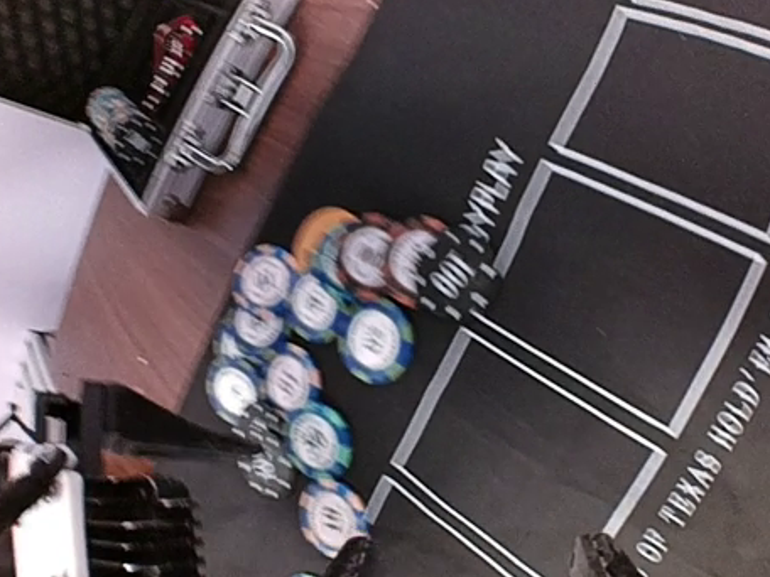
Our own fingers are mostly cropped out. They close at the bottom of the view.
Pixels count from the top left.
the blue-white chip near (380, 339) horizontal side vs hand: Left
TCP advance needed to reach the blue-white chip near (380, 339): 15 centimetres
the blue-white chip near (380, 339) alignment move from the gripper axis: Left 4 centimetres, down 5 centimetres
